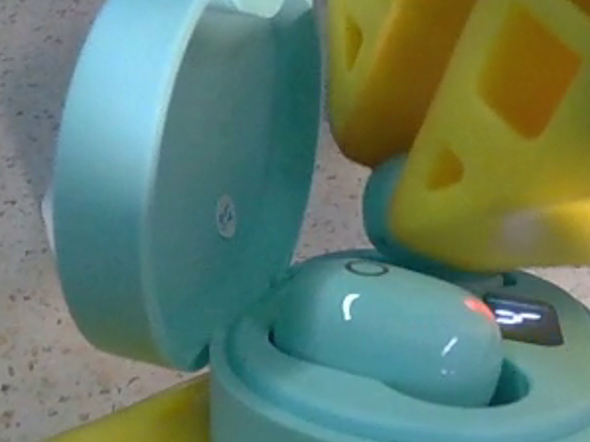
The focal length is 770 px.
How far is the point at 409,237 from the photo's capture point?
8.1 centimetres

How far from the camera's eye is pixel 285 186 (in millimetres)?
104

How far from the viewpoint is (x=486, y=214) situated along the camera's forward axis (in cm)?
6.8

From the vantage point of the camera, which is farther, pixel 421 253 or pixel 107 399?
pixel 107 399

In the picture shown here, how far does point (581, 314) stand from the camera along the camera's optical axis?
81 mm

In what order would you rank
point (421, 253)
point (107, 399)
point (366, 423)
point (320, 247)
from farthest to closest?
point (320, 247)
point (107, 399)
point (421, 253)
point (366, 423)

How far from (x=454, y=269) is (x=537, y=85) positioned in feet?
0.08

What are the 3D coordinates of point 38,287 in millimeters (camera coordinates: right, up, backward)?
(-75, -19, -245)

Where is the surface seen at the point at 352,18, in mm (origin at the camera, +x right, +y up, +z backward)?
(7, 24, -89)

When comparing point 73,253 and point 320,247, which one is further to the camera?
point 320,247

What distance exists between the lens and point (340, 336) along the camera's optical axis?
0.07m

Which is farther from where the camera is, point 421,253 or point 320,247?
point 320,247

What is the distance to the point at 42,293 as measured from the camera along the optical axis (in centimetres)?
24.3

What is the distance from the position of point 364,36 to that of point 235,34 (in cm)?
1.5

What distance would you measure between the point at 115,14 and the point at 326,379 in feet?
0.11

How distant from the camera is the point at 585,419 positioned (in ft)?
0.20

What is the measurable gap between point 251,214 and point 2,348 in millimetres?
157

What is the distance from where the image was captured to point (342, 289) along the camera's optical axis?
2.66 inches

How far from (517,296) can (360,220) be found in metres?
0.18

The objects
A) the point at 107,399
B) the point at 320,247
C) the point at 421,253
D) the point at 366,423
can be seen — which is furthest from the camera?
the point at 320,247

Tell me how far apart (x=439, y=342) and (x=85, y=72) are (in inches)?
1.38

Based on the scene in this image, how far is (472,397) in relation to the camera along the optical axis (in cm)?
6.4

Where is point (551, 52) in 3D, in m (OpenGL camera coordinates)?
(0.022, 0.015, -0.063)
